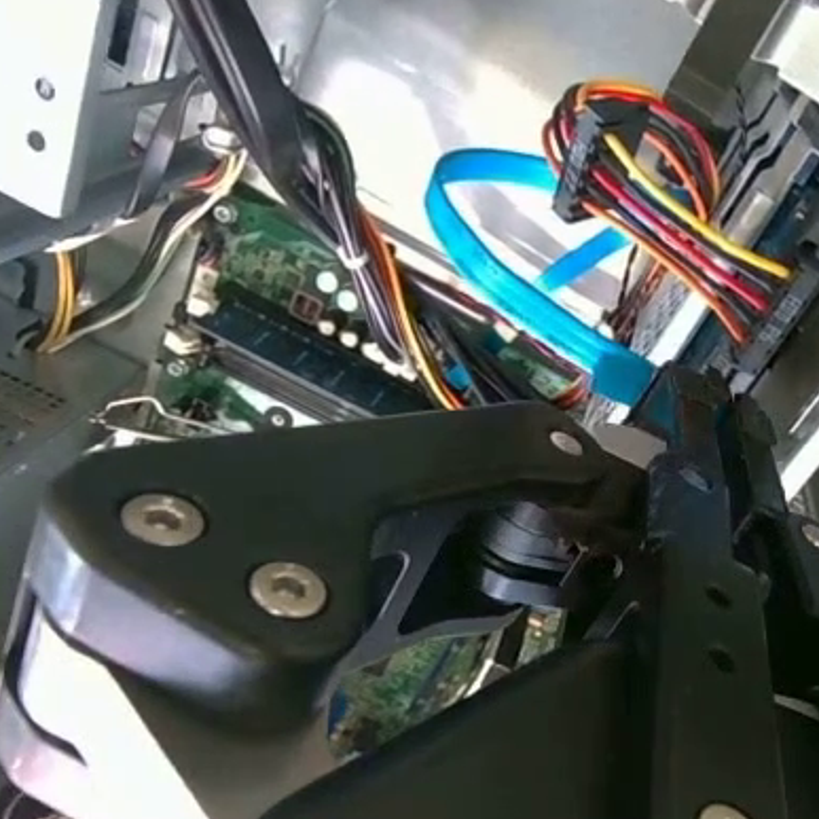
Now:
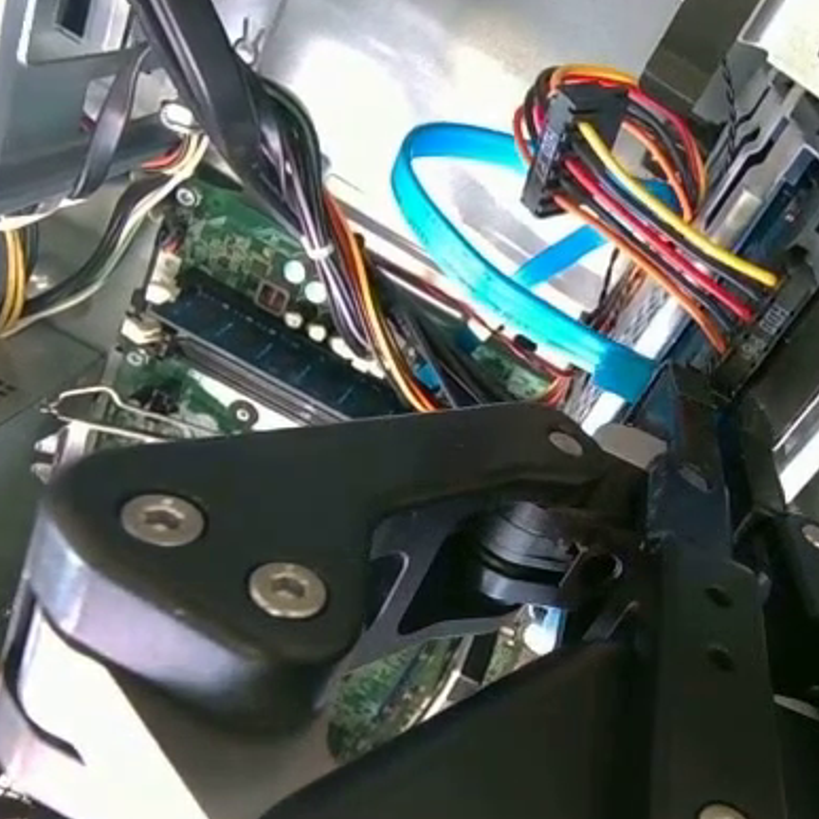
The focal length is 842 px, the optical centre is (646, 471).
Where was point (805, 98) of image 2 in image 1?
[810, 106]
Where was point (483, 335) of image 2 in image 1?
[509, 336]
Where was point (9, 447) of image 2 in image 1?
[59, 457]
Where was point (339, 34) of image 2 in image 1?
[366, 56]
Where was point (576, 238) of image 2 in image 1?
[596, 242]
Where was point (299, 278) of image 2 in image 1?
[331, 288]
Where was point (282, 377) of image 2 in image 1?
[317, 382]
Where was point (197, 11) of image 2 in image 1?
[250, 43]
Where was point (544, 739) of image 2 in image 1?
on the gripper
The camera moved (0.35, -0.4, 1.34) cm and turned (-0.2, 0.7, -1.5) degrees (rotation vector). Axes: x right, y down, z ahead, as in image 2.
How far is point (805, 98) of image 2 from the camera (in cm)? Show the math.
Match in image 1: (810, 106)
Lens distortion: small
With the camera's turn undone = (810, 106) rotated by (0.2, -0.7, 1.5) degrees = (809, 108)
Shift in y = 108 - 98 = 10 px
Pixels from centre = 108 - 471 = -363 px
Depth = (focal length * move down - pixels from centre * move ahead) / shift = (842 * (-0.4) - (-363) * 1.34) / 10 = (-336.8 - (-486.42)) / 10 = 149.62 / 10 = 15.0 cm
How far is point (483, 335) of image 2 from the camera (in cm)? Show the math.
Match in image 1: (509, 336)
Lens distortion: small
With the camera's turn undone = (509, 336) rotated by (0.2, -0.7, 1.5) degrees = (502, 329)
Shift in x = 502 - 483 = 19 px
Pixels from centre = 502 - 646 = -144 px
Depth = (focal length * move right - pixels from centre * move ahead) / shift = (842 * 0.35 - (-144) * 1.34) / 19 = (294.7 - (-192.96)) / 19 = 487.66 / 19 = 25.7 cm
